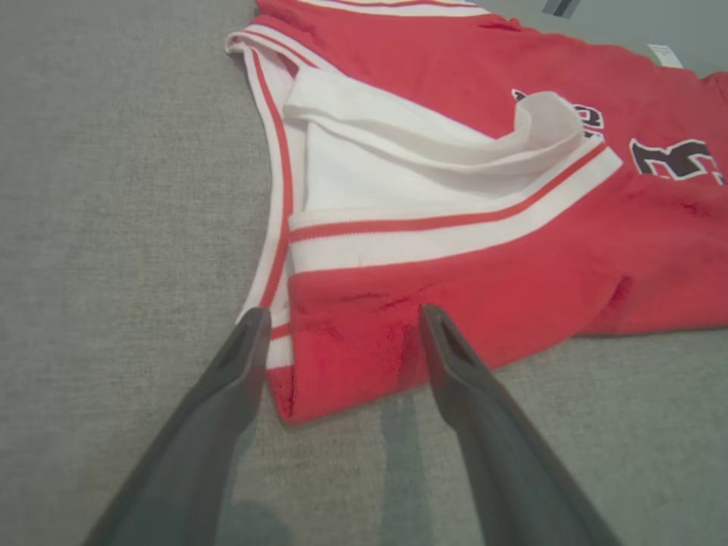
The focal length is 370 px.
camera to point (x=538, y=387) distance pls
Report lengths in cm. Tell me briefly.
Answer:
Depth: 13.3 centimetres.
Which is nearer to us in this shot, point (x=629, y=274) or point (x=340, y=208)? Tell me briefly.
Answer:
Point (x=340, y=208) is the nearer one.
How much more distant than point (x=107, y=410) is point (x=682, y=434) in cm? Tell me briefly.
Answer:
It's 4.7 centimetres deeper.
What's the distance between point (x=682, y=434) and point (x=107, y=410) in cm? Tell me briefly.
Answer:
approx 20.2 centimetres
